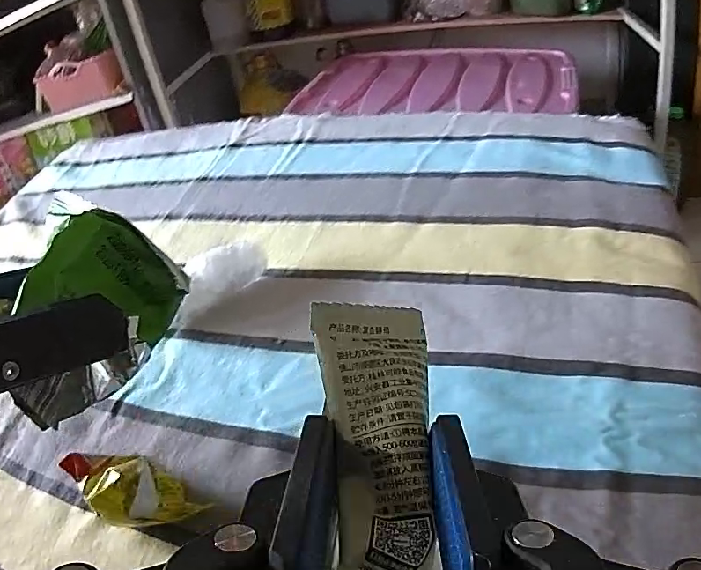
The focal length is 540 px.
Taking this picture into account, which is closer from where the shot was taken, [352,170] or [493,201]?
[493,201]

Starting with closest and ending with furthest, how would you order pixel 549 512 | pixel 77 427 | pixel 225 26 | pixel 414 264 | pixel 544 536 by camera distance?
pixel 544 536 < pixel 549 512 < pixel 77 427 < pixel 414 264 < pixel 225 26

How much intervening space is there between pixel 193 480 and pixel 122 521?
0.036 meters

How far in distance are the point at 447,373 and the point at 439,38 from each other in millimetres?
1108

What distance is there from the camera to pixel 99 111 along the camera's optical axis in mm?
1072

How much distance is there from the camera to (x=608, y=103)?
1.248 metres

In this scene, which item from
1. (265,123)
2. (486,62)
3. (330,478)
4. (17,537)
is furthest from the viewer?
(486,62)

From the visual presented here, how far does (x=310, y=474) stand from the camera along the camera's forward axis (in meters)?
0.094

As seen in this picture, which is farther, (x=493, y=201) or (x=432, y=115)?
(x=432, y=115)

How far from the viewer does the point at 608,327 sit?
220mm

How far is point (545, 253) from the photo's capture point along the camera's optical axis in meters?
0.265

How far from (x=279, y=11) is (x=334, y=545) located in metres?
1.247

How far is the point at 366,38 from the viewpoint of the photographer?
1180 mm

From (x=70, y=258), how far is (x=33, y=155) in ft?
4.330

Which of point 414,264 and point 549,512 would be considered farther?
point 414,264

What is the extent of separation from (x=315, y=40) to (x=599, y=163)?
0.996 meters

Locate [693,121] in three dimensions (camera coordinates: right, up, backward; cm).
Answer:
(72.5, 35.6, -95.2)

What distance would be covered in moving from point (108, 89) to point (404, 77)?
0.605m

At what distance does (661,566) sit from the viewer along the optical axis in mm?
138

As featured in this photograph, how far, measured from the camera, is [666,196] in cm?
28.8

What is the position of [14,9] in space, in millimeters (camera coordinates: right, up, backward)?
(-736, 601, -902)

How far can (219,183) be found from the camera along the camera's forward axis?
0.393m

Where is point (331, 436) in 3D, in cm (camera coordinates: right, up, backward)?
(-0.4, -3.1, -10.9)
